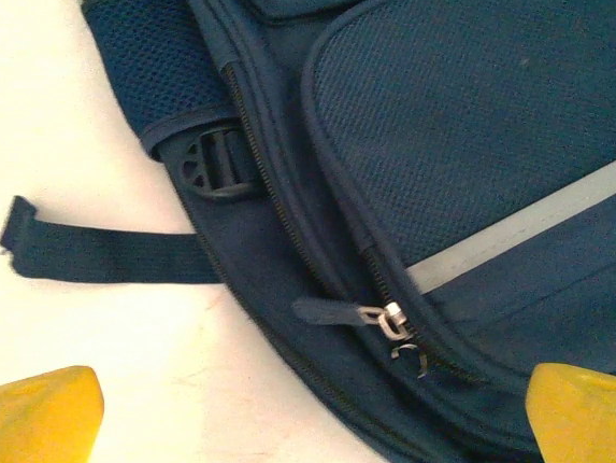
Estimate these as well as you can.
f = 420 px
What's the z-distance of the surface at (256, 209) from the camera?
That's 0.169 m.
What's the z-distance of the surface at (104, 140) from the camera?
That's 0.211 m.
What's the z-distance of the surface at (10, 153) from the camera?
That's 0.205 m.
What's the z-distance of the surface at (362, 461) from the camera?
That's 0.202 m.
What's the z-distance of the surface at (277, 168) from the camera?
That's 0.152 m.
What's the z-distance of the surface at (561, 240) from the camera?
That's 0.143 m.
